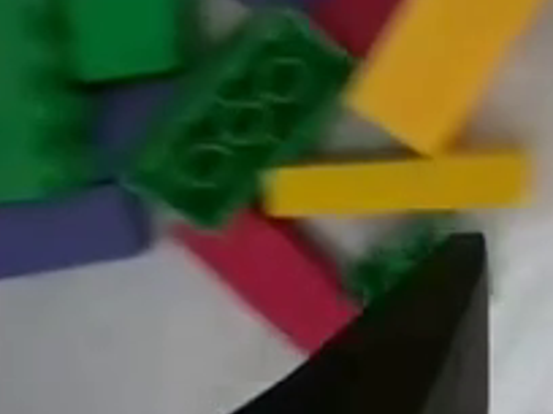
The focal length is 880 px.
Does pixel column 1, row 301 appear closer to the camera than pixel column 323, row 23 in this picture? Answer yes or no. no
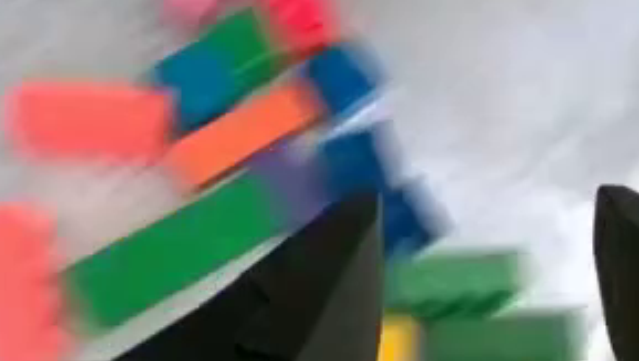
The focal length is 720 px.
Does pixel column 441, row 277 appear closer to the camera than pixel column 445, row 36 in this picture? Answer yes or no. yes
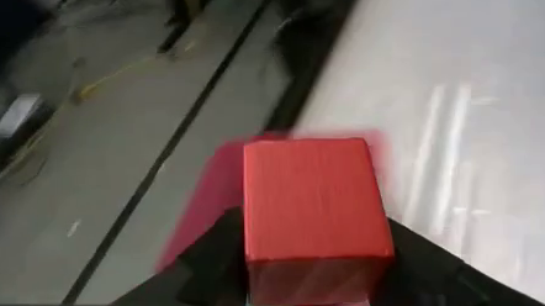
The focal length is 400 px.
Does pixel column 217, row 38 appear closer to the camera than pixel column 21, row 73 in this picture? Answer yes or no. yes
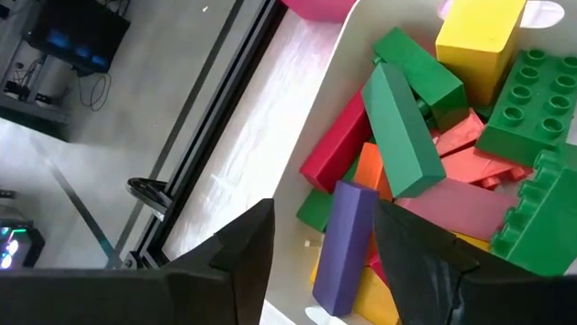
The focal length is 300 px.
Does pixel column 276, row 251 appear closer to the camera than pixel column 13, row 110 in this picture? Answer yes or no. yes
